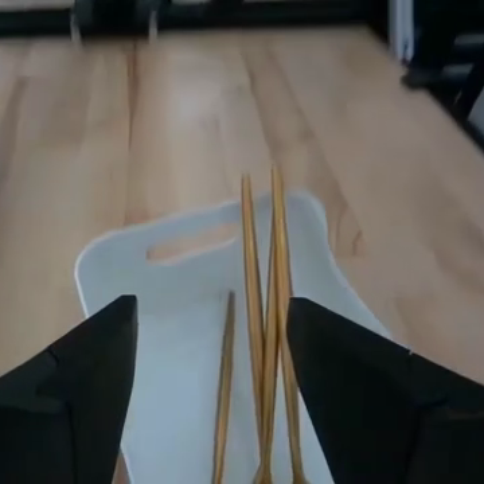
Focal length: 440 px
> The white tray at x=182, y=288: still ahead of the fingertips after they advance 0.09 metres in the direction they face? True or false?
True
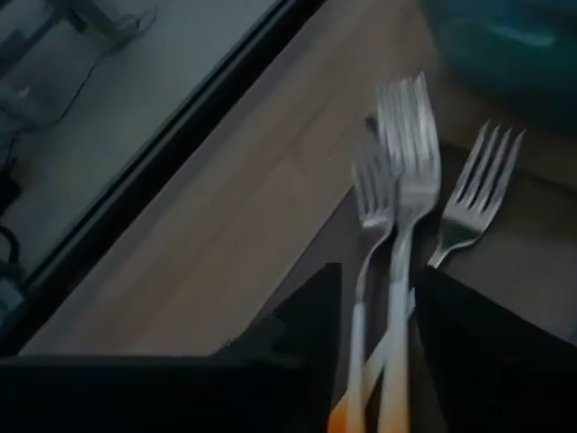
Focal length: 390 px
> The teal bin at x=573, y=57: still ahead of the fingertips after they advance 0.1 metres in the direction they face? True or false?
False
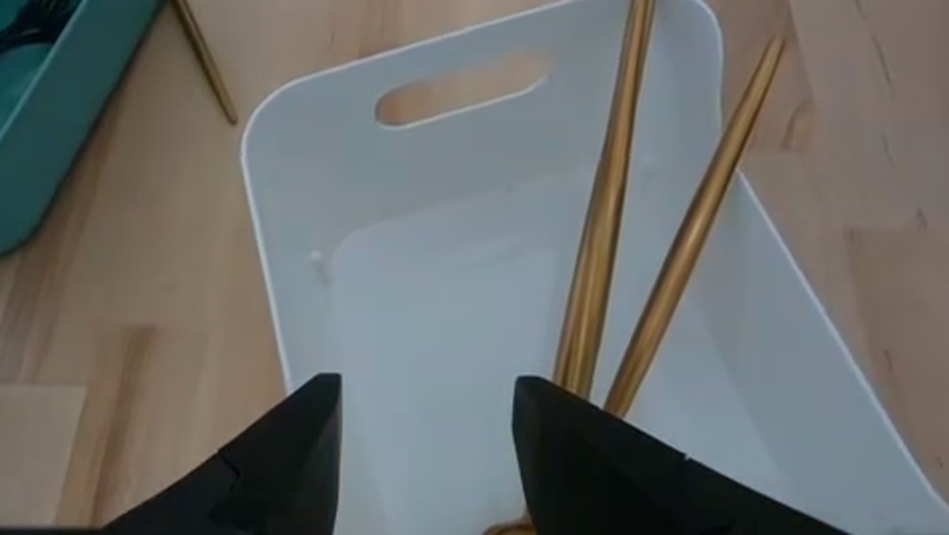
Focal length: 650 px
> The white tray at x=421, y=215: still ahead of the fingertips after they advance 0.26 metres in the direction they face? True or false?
False
